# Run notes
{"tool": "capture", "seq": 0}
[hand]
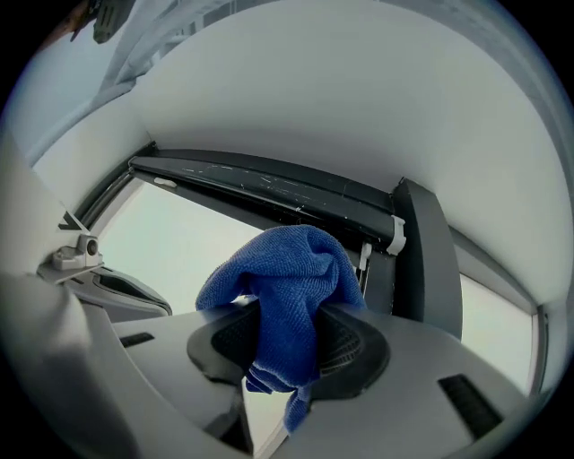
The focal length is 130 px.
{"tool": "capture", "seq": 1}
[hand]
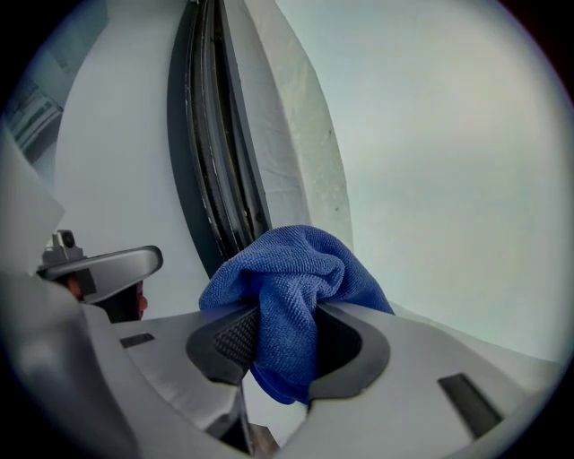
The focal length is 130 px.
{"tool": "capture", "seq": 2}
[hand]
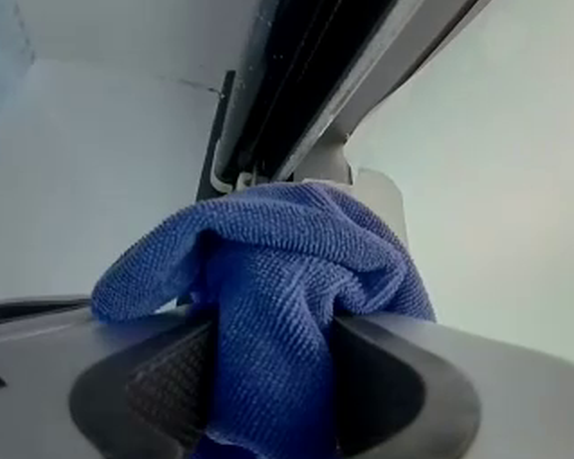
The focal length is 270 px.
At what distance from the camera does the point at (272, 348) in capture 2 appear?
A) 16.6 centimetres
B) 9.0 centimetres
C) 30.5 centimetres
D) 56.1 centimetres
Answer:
B
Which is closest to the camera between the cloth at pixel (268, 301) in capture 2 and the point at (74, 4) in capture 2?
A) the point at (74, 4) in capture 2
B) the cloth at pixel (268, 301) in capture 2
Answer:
B
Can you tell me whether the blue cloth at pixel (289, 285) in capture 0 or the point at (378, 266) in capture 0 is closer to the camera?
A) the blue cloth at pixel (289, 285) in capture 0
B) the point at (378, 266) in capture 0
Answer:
A
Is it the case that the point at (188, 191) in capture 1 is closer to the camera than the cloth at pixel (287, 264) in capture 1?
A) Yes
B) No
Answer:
B
